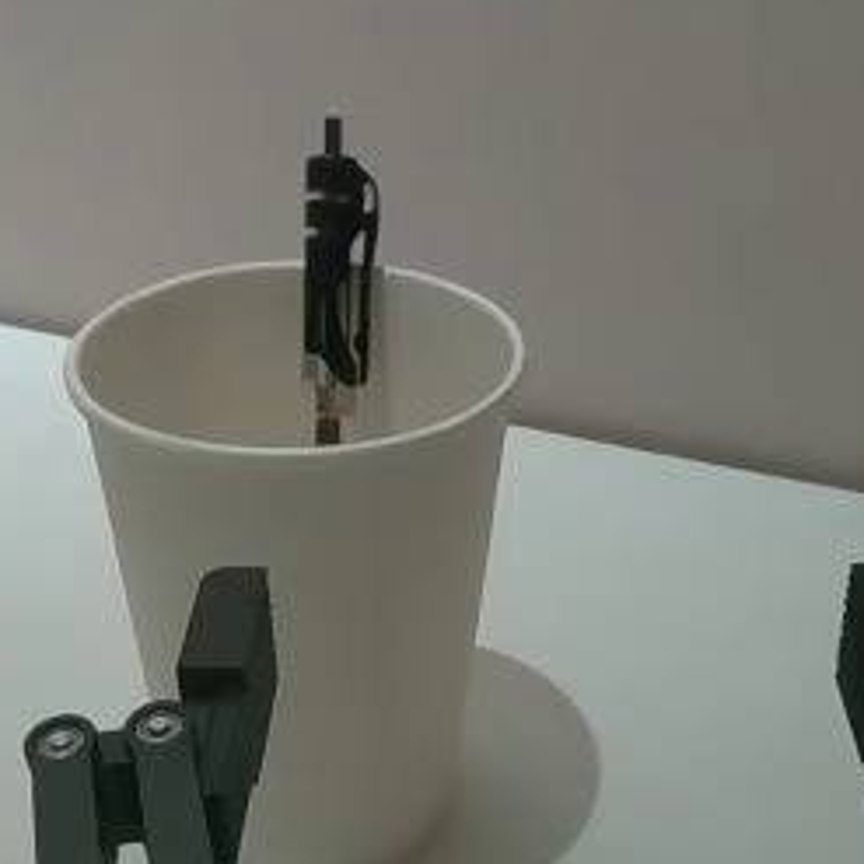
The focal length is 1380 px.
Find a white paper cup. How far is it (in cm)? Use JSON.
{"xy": [369, 526], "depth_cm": 24.2}
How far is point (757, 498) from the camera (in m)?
0.438
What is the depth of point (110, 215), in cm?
51.6
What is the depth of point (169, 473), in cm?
23.9
